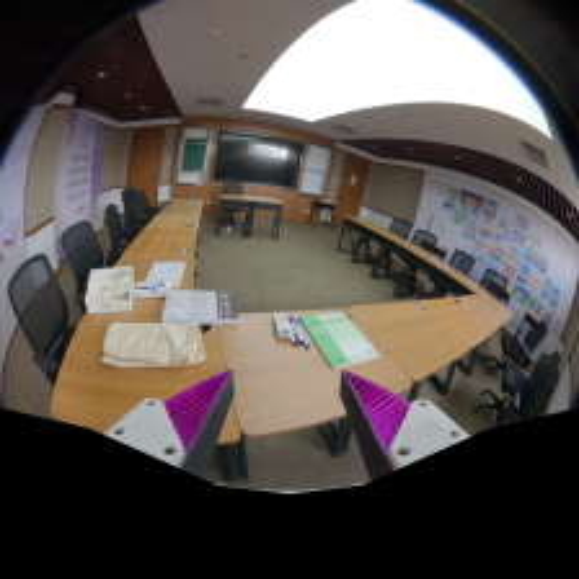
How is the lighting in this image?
The room is well lit, but the bright area of the ceiling is overexposed to plain white.
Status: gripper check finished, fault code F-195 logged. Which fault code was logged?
Fault code F-195
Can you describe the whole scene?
Wooden tables form a U shape in a room with black office chairs around them and a large dark screen on the far wall. On the nearest tables are a cream folded cloth, a white box-like item, books or papers, some pens and a green booklet. Two gripper fingers with purple inner surfaces reach in from the bottom of the view.
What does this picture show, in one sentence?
A fisheye view of a meeting room with wooden tables arranged in a U shape, seen from behind a two-fingered gripper.
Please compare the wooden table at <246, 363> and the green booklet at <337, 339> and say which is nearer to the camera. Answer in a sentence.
The wooden table is closer to the camera.
